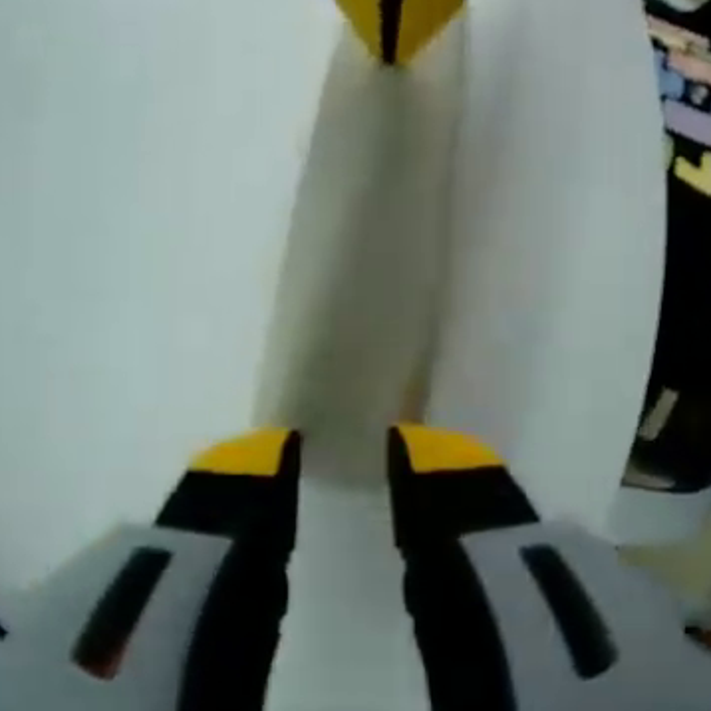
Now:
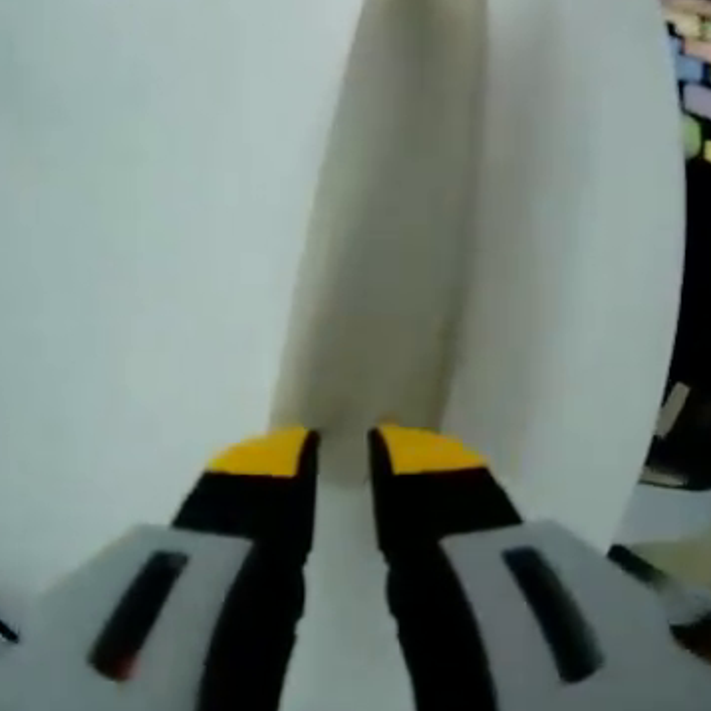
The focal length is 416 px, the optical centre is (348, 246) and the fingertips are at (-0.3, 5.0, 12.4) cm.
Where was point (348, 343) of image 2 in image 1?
[329, 353]
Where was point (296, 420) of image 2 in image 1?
[277, 421]
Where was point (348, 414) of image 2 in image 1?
[328, 418]
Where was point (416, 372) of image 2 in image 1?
[398, 380]
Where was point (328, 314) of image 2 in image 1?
[307, 332]
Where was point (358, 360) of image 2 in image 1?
[339, 369]
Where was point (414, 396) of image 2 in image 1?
[395, 403]
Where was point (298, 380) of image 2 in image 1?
[280, 387]
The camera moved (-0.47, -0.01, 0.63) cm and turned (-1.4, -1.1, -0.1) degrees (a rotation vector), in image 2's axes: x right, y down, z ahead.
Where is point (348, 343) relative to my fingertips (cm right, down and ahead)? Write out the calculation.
Match in image 1: (329, 353)
Lens distortion: too large to triangulate
Estimated depth: about 14.2 cm
Right of the camera = (x - centre x) * depth / focal length = (348 - 348) * 14.2 / 416 = 0.0 cm
Down from the camera = (y - centre y) * depth / focal length = (343 - 246) * 14.2 / 416 = 3.3 cm
Offset = (right, down, depth) - fingertips = (0.0, 3.3, 14.2) - (-0.3, 5.0, 12.4) = (0.3, -1.7, 1.8) cm
If I closed now, would that point be between the fingertips? no
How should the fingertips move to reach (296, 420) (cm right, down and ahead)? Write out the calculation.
Match in image 1: (277, 421)
Lens distortion: too large to triangulate
Estimated depth: about 13.9 cm
Right of the camera: about -1.9 cm
Down from the camera: about 6.2 cm
Offset = (right, down, depth) - fingertips = (-1.9, 6.2, 13.9) - (-0.3, 5.0, 12.4) = (-1.6, 1.2, 1.5) cm
If I closed now, would that point be between the fingertips? maybe
